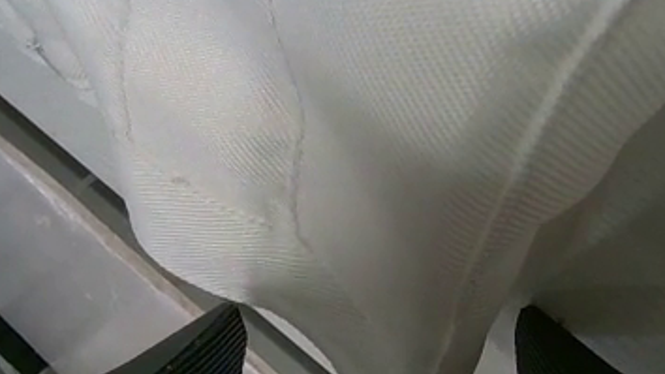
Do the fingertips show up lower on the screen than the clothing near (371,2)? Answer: yes
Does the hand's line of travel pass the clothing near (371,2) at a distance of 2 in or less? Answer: no
